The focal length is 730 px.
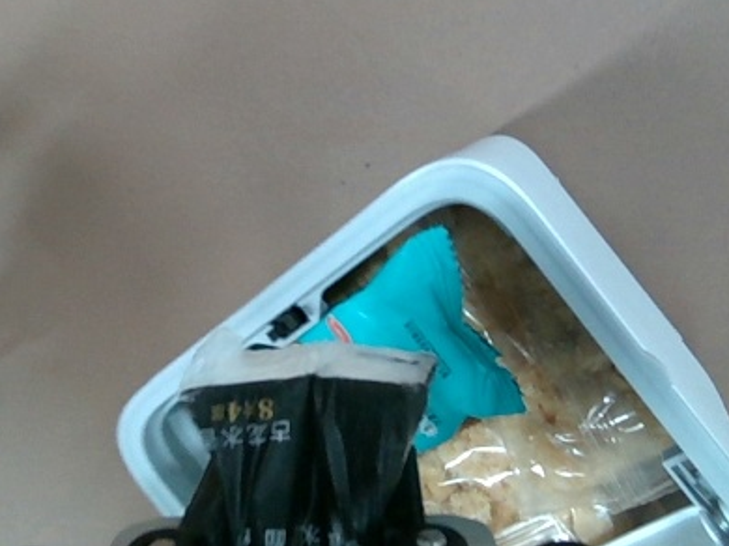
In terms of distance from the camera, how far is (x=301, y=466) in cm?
12.7

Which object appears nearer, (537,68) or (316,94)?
(537,68)

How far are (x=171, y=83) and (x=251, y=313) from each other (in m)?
0.161

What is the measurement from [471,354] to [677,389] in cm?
5.0

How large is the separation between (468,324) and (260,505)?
0.310 ft

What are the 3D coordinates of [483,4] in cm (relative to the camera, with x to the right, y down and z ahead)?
(4.6, -10.5, 27.6)

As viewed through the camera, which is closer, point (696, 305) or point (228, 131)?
point (696, 305)

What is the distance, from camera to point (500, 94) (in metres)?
0.284

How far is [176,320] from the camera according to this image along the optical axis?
35.4 cm

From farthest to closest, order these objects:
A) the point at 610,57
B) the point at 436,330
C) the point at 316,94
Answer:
the point at 316,94
the point at 610,57
the point at 436,330

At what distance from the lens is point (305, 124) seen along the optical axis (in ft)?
1.014

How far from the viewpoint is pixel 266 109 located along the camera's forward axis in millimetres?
312

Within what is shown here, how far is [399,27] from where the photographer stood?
0.287 metres

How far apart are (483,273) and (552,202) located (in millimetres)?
29

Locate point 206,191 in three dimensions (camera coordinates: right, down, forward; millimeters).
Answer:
(-73, -38, 331)

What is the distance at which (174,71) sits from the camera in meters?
0.318

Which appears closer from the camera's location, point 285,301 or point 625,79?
point 285,301

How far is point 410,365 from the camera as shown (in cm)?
13.6

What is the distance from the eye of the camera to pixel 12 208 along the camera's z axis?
1.192 ft

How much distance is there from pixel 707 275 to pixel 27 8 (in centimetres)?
32.2

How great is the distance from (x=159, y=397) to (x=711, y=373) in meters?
0.213

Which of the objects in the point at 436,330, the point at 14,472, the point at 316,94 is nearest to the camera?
the point at 436,330

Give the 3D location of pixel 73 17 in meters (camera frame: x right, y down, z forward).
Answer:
(-0.135, -0.118, 0.325)
